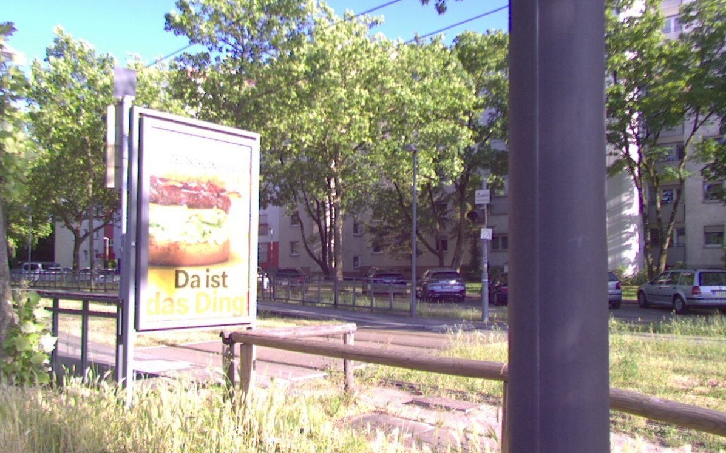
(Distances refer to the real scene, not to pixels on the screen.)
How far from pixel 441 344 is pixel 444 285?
14.9 metres

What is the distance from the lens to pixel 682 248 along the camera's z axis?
3973 centimetres

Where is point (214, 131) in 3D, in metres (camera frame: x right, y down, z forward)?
(-1.45, -0.89, 5.86)

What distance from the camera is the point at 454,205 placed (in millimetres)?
42957

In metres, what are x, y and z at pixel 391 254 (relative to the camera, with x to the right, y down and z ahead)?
(2.10, 2.09, 46.21)

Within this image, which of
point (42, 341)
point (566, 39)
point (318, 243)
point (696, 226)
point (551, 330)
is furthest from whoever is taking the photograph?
point (318, 243)

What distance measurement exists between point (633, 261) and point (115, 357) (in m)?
35.2

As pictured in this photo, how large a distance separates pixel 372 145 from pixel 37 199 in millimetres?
27385

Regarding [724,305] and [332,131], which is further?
[332,131]

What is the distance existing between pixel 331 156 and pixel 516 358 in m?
23.7

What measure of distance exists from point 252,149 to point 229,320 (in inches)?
67.3

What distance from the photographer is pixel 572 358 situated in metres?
8.35

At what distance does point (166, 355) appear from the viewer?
30.1 feet

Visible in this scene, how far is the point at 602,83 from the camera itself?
6.51 ft

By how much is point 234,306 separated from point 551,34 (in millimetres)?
4650

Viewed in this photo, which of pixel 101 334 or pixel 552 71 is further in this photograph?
pixel 101 334

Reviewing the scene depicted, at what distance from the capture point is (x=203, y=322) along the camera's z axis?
5.67 m

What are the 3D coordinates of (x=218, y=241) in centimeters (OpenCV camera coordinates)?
(-143, 14, 589)

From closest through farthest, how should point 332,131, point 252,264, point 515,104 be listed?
point 515,104, point 252,264, point 332,131

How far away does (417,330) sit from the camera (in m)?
13.8

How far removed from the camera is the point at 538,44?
2025 millimetres

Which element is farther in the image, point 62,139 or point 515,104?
point 62,139

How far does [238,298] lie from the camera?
238 inches
